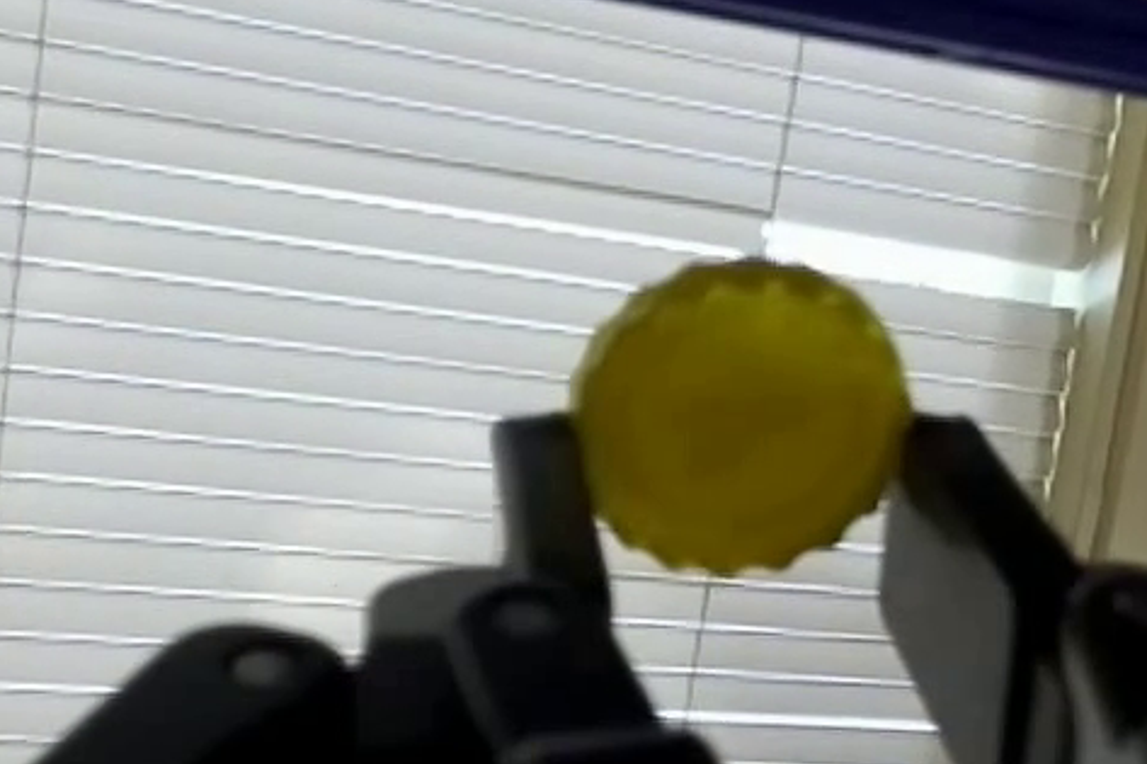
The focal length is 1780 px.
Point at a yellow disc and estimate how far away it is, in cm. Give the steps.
Location: (743, 396)
Endpoints: (582, 448), (902, 380)
Size in the image = √((902 − 582)² + (448 − 380)²) = 327 px
Real size ≈ 2.9 cm
Depth = focal length × real size / size in the image = 1780 × 2.9 / 327 = 15.8 cm
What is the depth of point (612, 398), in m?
0.157
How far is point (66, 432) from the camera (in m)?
0.709
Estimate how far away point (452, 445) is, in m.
0.762
